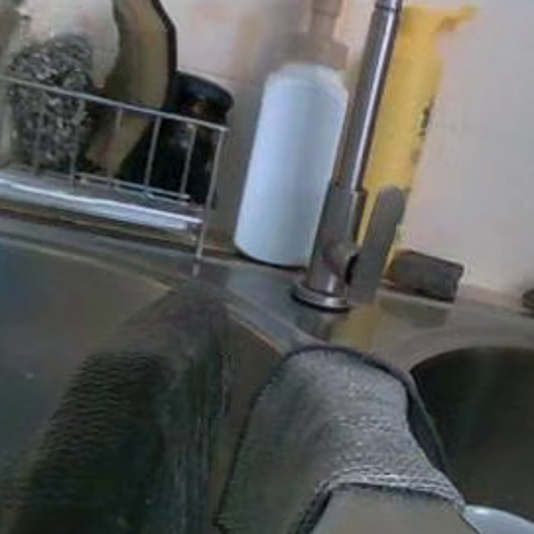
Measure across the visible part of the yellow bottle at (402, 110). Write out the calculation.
Real span ≈ 14.7 cm
Endpoints: (367, 207), (439, 11)
Span in the image = √((439 - 367)² + (207 - 11)²) = 209 px
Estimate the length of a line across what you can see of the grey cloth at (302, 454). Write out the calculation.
Real span ≈ 10.5 cm
Endpoints: (229, 482), (425, 410)
Span in the image = √((425 - 229)² + (482 - 410)²) = 209 px
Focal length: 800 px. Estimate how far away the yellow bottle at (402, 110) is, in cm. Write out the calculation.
Depth = focal length · real span / span in the image = 800 · 14.7 / 209 = 56.3 cm
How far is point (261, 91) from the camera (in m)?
0.58
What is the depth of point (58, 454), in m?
0.06
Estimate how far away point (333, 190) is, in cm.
48.8
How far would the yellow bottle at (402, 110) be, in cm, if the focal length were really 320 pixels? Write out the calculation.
Depth = focal length · real span / span in the image = 320 · 14.7 / 209 = 22.5 cm
